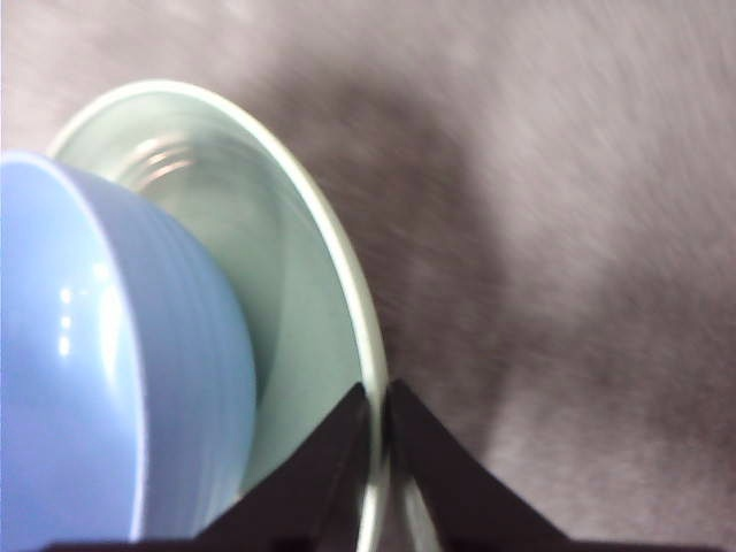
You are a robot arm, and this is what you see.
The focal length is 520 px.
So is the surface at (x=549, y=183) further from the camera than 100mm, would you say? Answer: yes
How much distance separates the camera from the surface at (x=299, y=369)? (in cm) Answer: 16.4cm
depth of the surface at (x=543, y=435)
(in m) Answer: 0.133m
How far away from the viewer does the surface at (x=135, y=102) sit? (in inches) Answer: 7.0in
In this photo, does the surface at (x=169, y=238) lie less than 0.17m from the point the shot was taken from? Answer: yes
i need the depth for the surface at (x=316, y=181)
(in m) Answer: 0.196m
